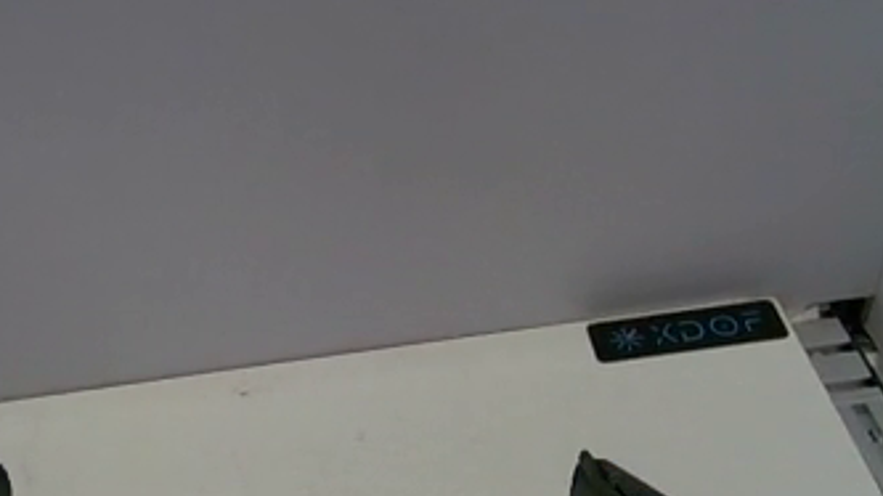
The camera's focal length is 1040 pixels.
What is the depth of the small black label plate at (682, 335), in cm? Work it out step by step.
True span: about 10.9 cm
Edges: (593, 344), (780, 318)
Span in the image = sqrt((780 - 593)^2 + (344 - 318)^2) = 189 px
Distance from the camera = focal length * true span / span in the image = 1040 * 10.9 / 189 = 60.0 cm
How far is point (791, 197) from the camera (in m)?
0.567
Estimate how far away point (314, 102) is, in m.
0.514
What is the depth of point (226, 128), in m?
0.521
